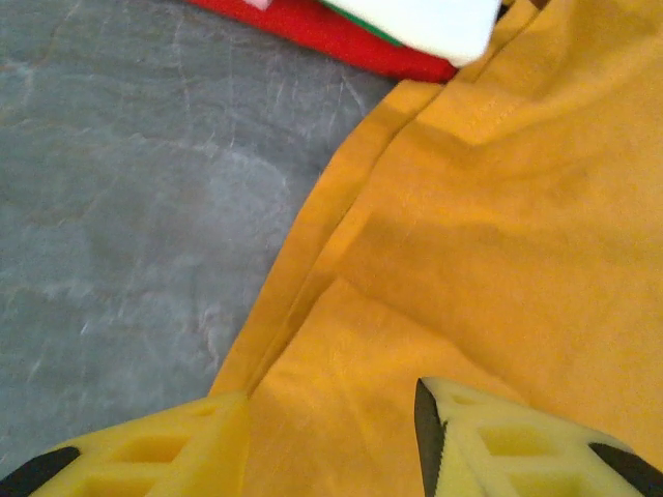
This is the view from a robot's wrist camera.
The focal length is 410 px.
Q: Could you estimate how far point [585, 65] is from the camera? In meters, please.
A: 0.158 meters
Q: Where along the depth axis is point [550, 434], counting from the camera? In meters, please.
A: 0.064 meters
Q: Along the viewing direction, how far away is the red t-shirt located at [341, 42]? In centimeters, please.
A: 14.1 centimeters
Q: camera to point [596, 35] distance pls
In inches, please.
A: 6.2 inches
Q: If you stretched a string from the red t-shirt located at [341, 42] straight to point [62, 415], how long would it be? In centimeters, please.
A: 16.6 centimeters
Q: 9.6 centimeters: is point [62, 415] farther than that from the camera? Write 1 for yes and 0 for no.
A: 1
